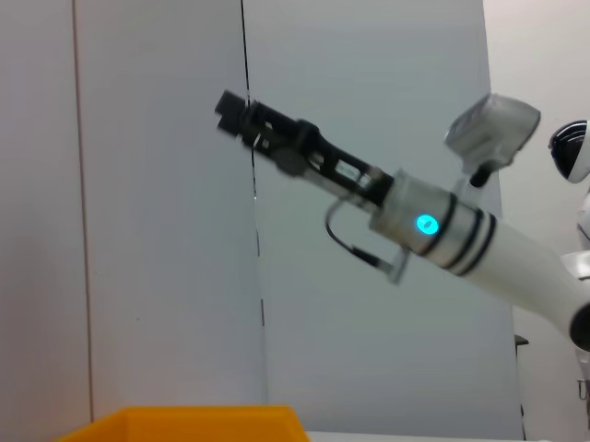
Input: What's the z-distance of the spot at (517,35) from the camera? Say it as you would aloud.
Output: two hundred forty-seven centimetres
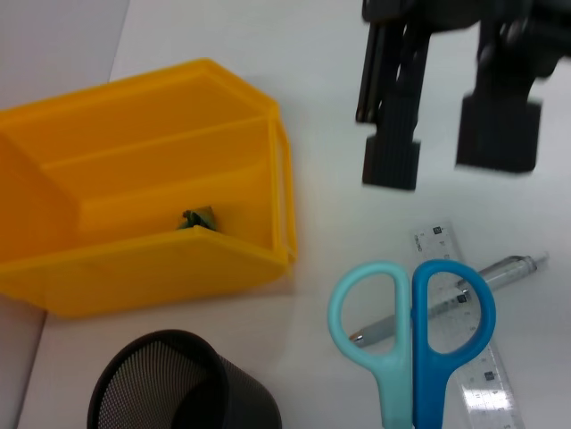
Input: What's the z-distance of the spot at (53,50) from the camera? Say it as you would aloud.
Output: fifty centimetres
